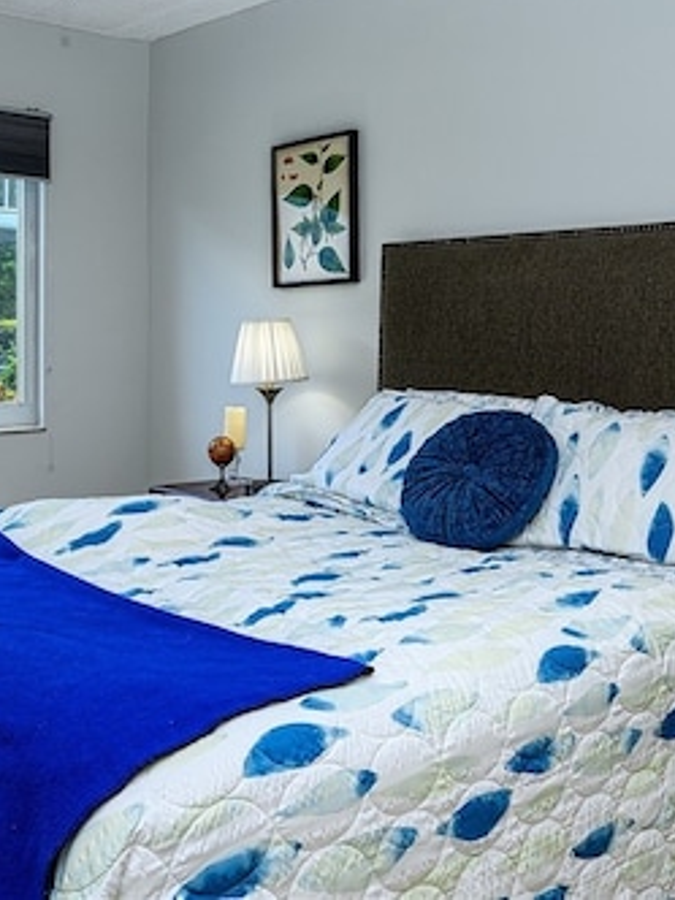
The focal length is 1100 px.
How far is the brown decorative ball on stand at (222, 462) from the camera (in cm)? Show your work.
Opposite edges: (226, 435), (216, 497)
Actual span ≈ 22.8 cm
Span in the image = √((226 - 216)² + (497 - 435)²) = 63 px
Distance = focal length × actual span / span in the image = 1100 × 22.8 / 63 = 398.1 cm
